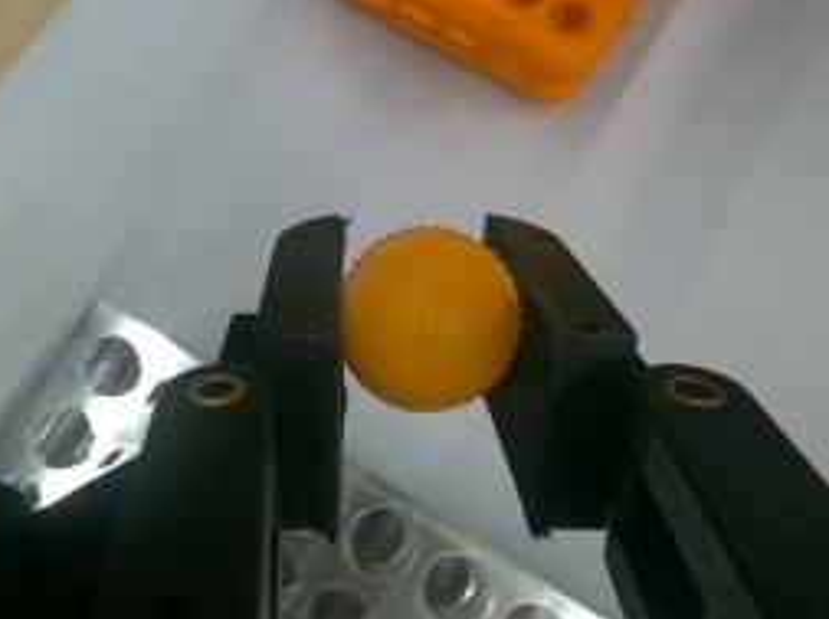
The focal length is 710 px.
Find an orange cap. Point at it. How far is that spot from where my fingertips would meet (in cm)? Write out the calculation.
Where the fingertips would meet: pixel (412, 270), depth ≈ 11.2 cm
Orange cap: pixel (430, 306), depth ≈ 8.1 cm
Forward = object depth - fingertip depth = 8.1 - 11.2 = -3.1 cm
Right of the fingertips ≈ -0.1 cm
Down from the fingertips ≈ 0.2 cm
Straight-line distance = √(forward² + right² + down²) = √((-3.1)² + (-0.1)² + 0.2²) = 3.1 cm
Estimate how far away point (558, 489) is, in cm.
7.8
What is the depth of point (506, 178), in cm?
30.5
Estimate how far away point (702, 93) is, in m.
0.316
